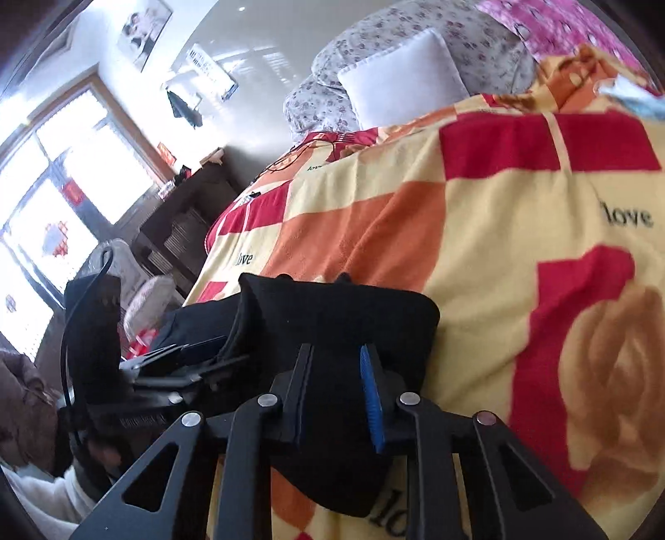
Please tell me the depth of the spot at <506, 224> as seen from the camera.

0.160 m.

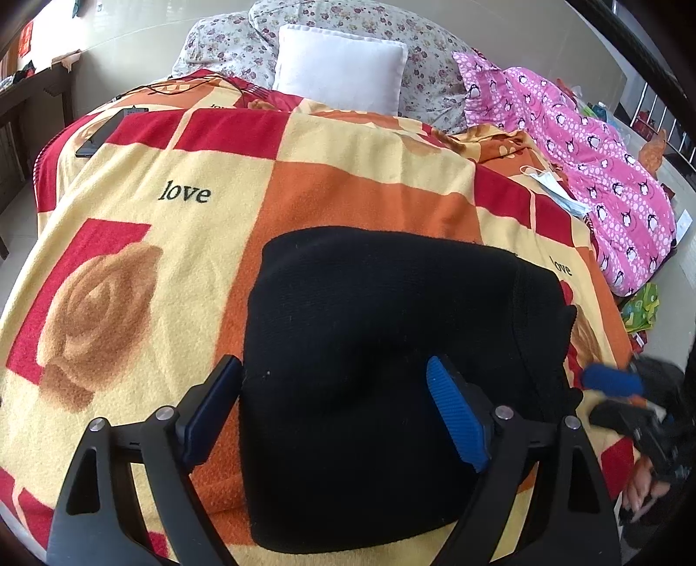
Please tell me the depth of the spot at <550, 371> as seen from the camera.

0.104 m.

